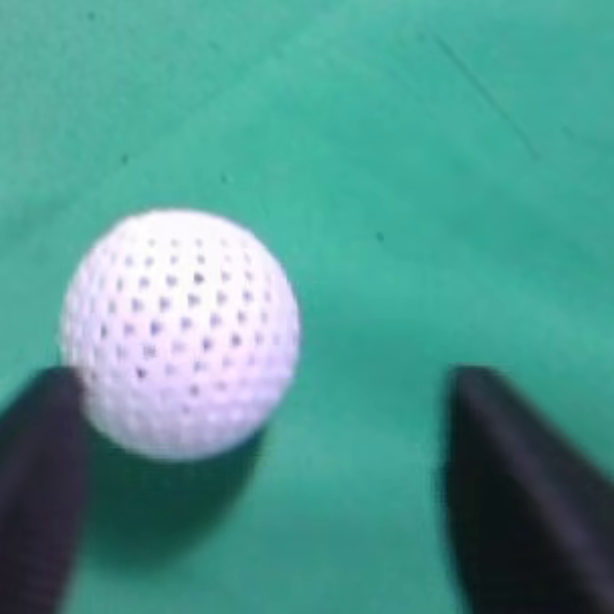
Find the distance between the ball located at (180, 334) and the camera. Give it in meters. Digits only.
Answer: 0.154
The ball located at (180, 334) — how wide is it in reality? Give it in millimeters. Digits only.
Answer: 39
